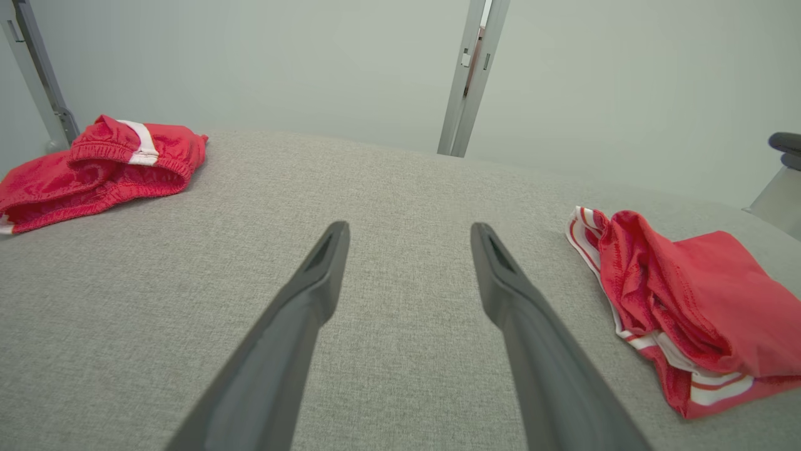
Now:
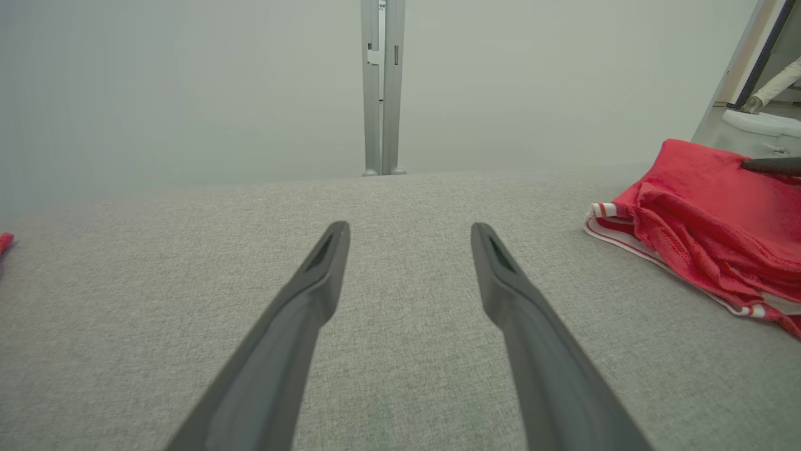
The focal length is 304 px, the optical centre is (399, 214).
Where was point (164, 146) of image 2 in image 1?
[285, 101]
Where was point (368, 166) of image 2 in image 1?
[439, 152]
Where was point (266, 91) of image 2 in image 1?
[373, 72]
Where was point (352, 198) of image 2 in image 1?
[434, 164]
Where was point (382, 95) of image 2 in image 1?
[466, 93]
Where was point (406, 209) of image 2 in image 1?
[474, 179]
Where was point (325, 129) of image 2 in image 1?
[411, 113]
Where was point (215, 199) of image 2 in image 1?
[337, 144]
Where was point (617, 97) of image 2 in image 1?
[688, 136]
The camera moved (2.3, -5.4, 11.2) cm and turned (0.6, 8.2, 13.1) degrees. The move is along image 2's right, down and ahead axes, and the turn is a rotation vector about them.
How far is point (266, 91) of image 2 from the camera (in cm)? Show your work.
Same point in image 1: (373, 72)
Lens distortion: small
With the camera's turn undone = (373, 72) rotated by (-0.6, -8.2, -13.1) degrees = (297, 86)
Shift in x = 297 − 266 = 31 px
Pixels from centre = 297 − 399 = -102 px
Depth = (focal length × move right − pixels from centre × move ahead) / shift = (304 × 2.3 − (-102) × 11.2) / 31 = (699.2 − (-1142.4)) / 31 = 1841.6 / 31 = 59.4 cm
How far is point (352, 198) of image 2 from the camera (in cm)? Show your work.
Same point in image 1: (434, 164)
Lens distortion: small
With the camera's turn undone = (434, 164) rotated by (-0.6, -8.2, -13.1) degrees = (379, 166)
Shift in y = 166 − 198 = -32 px
Pixels from centre = 166 − 214 = -48 px
Depth = (focal length × move down − pixels from centre × move ahead) / shift = (304 × (-5.4) − (-48) × 11.2) / (-32) = (-1641.6 − (-537.6)) / (-32) = -1104 / (-32) = 34.5 cm
